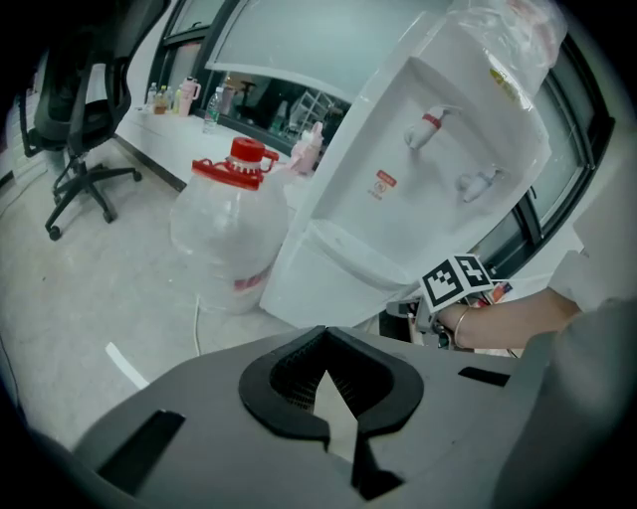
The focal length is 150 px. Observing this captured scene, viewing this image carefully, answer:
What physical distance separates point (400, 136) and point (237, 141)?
26.6 cm

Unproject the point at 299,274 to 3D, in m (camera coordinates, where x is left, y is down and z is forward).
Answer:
(0.054, 0.052, 0.352)

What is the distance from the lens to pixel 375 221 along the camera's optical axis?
0.252 metres

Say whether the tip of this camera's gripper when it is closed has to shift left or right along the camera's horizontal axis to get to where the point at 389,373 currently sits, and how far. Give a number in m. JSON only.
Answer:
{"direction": "right", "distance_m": 0.019}

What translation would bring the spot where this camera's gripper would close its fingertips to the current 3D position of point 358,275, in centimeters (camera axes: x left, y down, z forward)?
(-6.5, -0.8, 18.1)

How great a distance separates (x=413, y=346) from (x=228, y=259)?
340 mm

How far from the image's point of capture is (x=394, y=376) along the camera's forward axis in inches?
1.76

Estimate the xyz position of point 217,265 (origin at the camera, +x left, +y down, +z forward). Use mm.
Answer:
(233, 29, 297)

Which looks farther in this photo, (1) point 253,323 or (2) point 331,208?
(1) point 253,323

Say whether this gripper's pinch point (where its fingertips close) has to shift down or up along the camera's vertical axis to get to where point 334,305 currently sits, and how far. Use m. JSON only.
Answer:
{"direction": "down", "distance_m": 0.092}

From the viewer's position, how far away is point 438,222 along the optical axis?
0.704ft

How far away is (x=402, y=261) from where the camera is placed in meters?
0.280

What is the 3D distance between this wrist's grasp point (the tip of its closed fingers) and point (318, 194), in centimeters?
18.9

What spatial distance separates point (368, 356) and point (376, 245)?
0.786 feet

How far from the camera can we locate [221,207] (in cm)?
23.2

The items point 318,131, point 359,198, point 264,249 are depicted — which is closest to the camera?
point 359,198

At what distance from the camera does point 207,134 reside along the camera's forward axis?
49.4 cm

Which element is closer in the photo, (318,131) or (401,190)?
(401,190)

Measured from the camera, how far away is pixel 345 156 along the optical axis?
0.187 metres

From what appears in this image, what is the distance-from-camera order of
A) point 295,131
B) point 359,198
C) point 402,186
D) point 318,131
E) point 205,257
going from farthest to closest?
point 295,131, point 318,131, point 205,257, point 359,198, point 402,186

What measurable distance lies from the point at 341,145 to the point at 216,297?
504 millimetres

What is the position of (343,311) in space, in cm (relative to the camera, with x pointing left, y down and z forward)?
(-6.3, 16.7, 41.0)

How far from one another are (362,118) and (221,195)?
0.817ft

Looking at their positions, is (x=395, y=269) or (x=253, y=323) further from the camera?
(x=253, y=323)

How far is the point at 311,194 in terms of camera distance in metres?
0.232

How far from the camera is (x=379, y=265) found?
0.887 ft

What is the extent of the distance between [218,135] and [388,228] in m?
0.876
